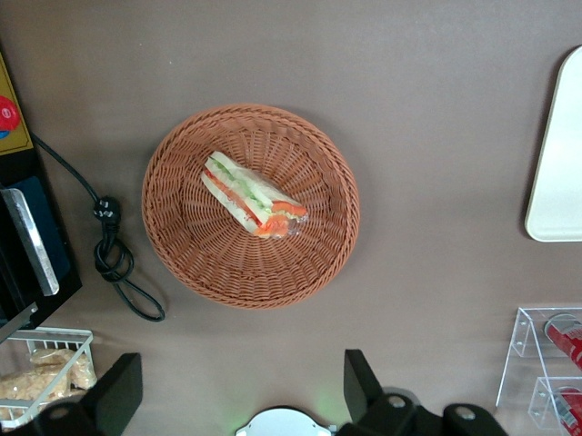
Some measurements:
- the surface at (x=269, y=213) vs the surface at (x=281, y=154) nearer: the surface at (x=269, y=213)
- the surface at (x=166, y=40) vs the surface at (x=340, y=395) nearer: the surface at (x=166, y=40)
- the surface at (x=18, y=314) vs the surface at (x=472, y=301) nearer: the surface at (x=18, y=314)
